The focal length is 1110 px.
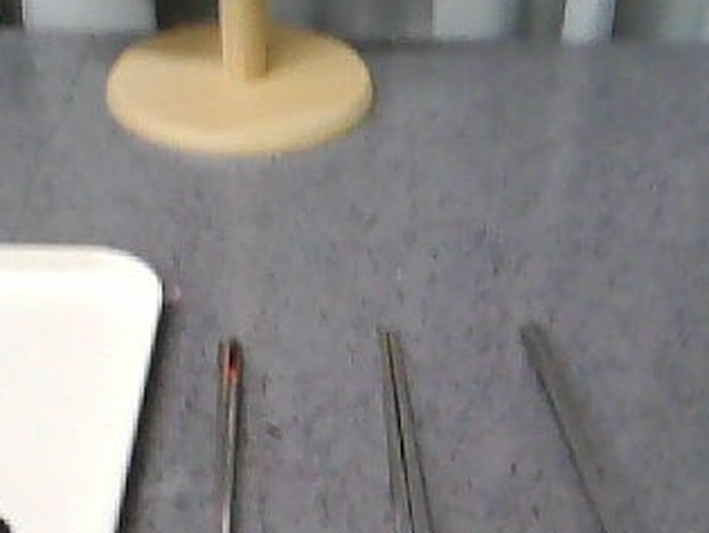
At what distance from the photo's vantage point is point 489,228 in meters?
0.525

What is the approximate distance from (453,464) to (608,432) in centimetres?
6.3

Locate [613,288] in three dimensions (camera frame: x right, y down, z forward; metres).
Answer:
(0.114, 0.010, 0.490)

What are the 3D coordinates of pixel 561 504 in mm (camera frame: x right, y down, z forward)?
(73, 84, 390)

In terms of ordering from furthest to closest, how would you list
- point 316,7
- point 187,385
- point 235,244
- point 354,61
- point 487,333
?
point 316,7, point 354,61, point 235,244, point 487,333, point 187,385

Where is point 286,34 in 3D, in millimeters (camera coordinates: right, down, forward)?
(-40, -139, 663)

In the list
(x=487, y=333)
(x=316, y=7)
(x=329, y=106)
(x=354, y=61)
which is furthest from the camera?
(x=316, y=7)

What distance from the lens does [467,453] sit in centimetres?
40.8

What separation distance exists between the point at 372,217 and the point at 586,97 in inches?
7.12

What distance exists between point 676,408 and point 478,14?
0.351 m

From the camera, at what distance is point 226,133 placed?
0.569 m

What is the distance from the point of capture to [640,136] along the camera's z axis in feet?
1.980

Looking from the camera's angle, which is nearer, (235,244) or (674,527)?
(674,527)

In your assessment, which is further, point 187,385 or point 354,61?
point 354,61

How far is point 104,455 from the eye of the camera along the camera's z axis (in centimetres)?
39.7

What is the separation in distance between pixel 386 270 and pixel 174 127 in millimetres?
152

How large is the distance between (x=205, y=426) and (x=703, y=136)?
1.111 feet

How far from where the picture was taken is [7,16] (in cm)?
70.5

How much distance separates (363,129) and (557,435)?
0.784 feet

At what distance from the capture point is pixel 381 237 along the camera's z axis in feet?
1.696

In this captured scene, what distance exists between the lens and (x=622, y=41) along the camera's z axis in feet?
2.318

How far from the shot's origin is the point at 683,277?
1.638 feet

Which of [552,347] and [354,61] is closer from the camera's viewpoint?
[552,347]
